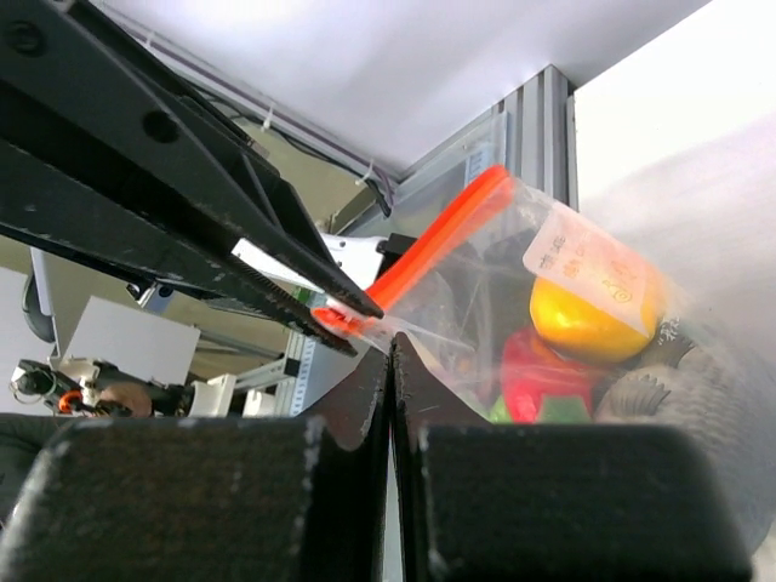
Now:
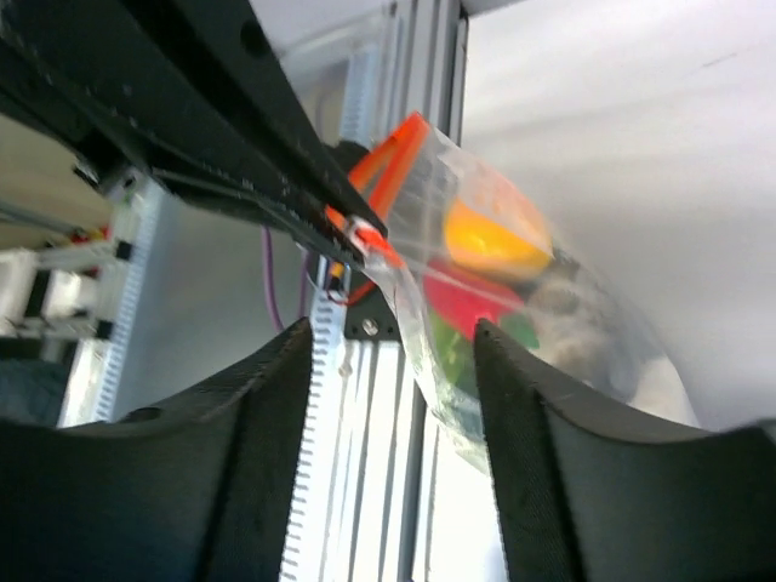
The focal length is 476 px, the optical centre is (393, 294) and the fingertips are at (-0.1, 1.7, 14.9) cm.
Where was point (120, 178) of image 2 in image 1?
[153, 290]
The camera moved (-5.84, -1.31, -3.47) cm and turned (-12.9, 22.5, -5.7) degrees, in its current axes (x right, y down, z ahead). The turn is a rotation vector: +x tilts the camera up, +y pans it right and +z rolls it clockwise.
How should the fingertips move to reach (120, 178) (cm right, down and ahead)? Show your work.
In image 1: (153, 290)
Lens distortion: small
Corrected for the turn = (153, 290) rotated by (12.9, -22.5, 5.7) degrees = (-171, 110)
Disparity in x = -171 - 120 = -291 px
Pixels from centre = -171 - 393 = -564 px
Depth = (focal length * move right - pixels from centre * move ahead) / disparity = (476 * (-5.84) - (-564) * (-3.47)) / (-291) = (-2779.84 - 1957.08) / (-291) = -4736.92 / (-291) = 16.3 cm
Right of the camera ~ -9.5 cm
Down from the camera ~ -4.0 cm
From the fingertips = (right, down, depth) - fingertips = (-9.5, -4.0, 16.3) - (-0.1, 1.7, 14.9) = (-9.4, -5.7, 1.4) cm
Between the fingers? no
